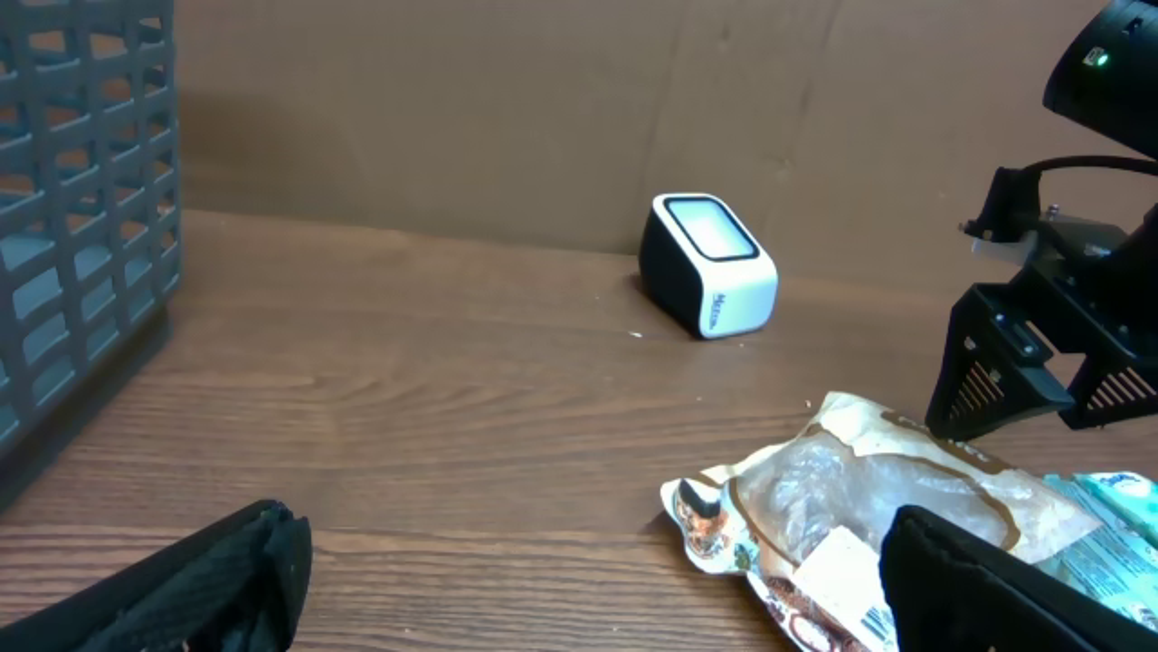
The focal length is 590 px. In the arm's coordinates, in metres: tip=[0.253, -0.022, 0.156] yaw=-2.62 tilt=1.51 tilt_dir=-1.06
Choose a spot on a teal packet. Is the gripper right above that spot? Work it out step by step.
Teal packet: at (1108, 564)
Where the gripper would land: below the picture
Offset right in the picture ~ 0.321 m
Offset up in the picture ~ 0.148 m
Picture right, in the arm's axes = (cos(yaw), sin(yaw)) = (cos(-2.62), sin(-2.62)) = (-0.867, -0.498)
Picture up, in the arm's axes = (-sin(yaw), cos(yaw)) = (0.498, -0.867)
Move = offset right * picture right + offset up * picture up = 0.321 * (-0.867, -0.498) + 0.148 * (0.498, -0.867) = (-0.205, -0.288) m
Target = tip + move = (0.253, -0.022) + (-0.205, -0.288) = (0.048, -0.310) m
Distance to move = sqrt((-0.205)**2 + (-0.288)**2) = 0.354 m
Lined up (within 0.02 m)? 0.354 >= 0.02, so no
